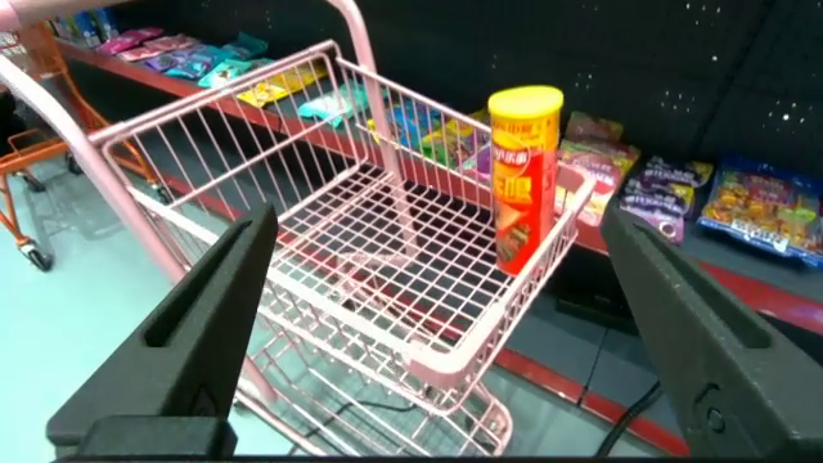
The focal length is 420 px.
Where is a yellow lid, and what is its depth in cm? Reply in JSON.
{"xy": [530, 102], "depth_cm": 38.8}
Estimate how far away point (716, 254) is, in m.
0.661
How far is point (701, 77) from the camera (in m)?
0.757
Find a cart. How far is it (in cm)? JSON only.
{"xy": [27, 45], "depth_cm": 142.7}
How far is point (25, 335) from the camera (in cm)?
124.4
